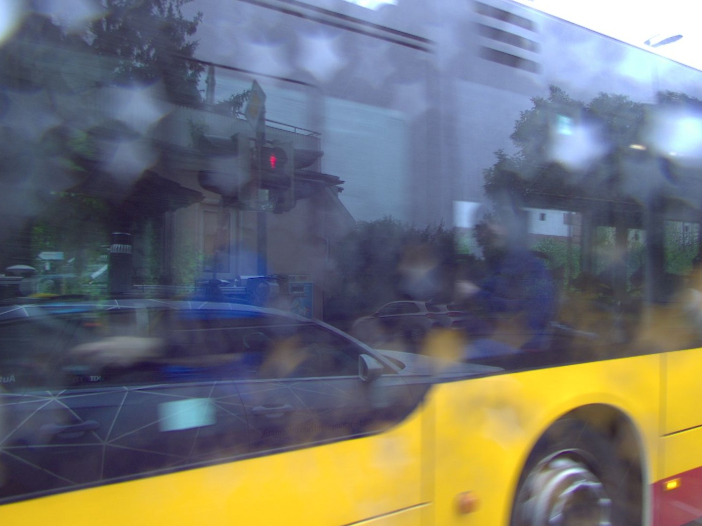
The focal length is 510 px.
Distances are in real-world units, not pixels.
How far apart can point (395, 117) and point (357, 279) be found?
61cm

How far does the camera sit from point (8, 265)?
1.38 meters

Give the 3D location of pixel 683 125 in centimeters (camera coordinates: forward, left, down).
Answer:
(268, -169, -67)

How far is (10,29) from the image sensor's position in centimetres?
129

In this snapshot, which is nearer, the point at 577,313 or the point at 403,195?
the point at 403,195

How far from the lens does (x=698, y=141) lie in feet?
9.08

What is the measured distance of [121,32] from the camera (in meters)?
1.05

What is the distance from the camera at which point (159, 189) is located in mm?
1341

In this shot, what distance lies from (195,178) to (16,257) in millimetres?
470

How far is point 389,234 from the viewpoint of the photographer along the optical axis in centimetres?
194

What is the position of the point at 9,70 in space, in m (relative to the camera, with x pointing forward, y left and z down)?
(1.39, 0.94, -0.51)

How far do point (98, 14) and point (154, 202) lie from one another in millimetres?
432

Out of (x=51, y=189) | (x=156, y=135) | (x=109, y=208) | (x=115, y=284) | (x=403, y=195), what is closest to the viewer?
(x=109, y=208)

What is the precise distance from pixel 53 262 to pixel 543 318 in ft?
6.48

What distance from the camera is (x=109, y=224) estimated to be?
45.5 inches

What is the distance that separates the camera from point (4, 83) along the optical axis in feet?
4.88

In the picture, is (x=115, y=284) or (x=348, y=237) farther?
(x=348, y=237)

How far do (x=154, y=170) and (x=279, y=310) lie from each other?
2.73 feet

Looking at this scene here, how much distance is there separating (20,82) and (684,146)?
3.04 metres

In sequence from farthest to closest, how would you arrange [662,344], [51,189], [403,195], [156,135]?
[662,344] > [403,195] > [156,135] > [51,189]

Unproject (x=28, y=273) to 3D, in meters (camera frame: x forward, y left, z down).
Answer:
(1.27, 0.82, 0.03)

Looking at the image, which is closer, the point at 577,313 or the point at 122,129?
the point at 122,129

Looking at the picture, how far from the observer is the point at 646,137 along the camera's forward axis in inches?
112
